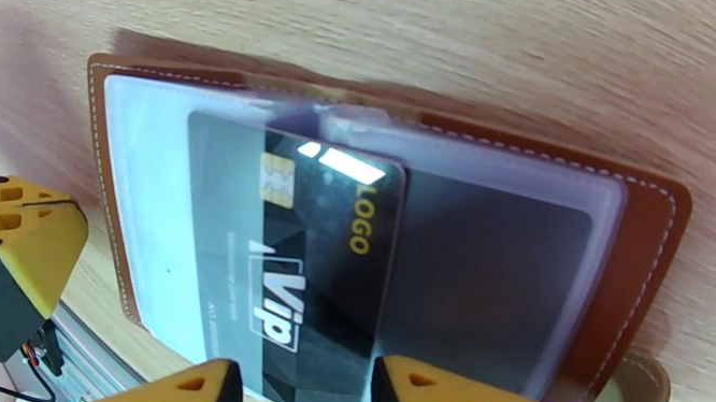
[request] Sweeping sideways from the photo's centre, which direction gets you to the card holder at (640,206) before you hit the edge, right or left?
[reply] right
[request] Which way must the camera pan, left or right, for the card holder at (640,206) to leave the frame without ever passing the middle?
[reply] left
